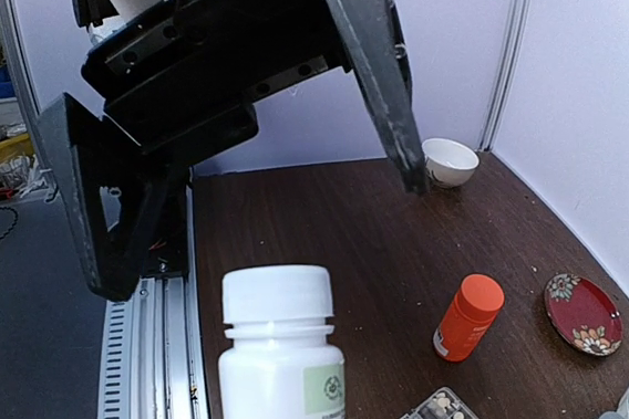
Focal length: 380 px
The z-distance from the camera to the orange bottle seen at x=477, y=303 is 0.347 m.
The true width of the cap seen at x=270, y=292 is 0.011 m.
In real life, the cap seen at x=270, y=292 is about 0.024 m long.
